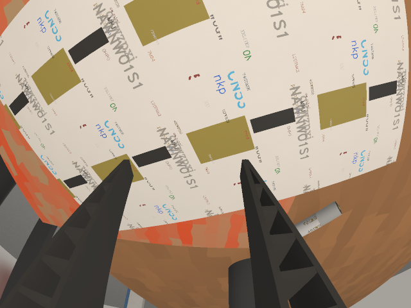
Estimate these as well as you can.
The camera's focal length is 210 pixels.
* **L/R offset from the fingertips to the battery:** right: 11 cm
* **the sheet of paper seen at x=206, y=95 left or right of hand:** right
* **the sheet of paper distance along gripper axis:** 3 cm
